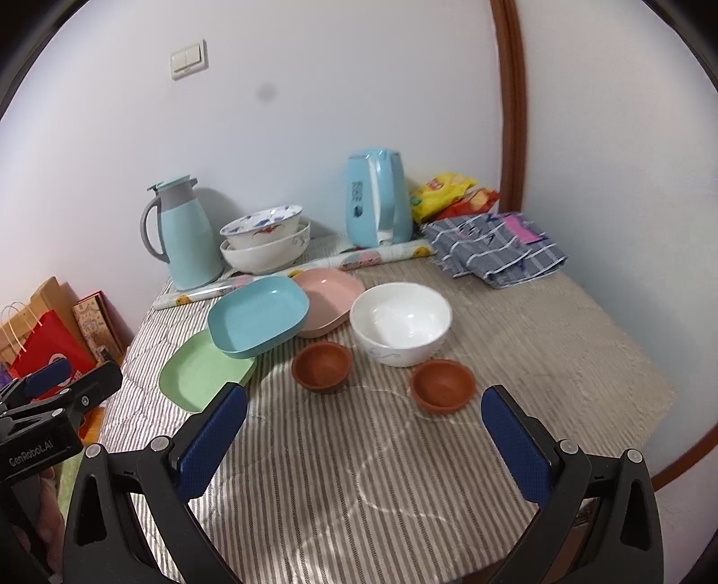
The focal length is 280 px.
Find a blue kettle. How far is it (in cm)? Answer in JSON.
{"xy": [377, 198], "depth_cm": 49.2}
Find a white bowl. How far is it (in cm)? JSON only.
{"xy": [400, 324], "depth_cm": 37.1}
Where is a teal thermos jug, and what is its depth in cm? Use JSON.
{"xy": [184, 234], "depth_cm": 45.3}
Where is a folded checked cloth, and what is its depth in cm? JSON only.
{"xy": [494, 249], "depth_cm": 47.2}
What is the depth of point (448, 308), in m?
0.321
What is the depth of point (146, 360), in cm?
36.0
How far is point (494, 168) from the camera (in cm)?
66.5
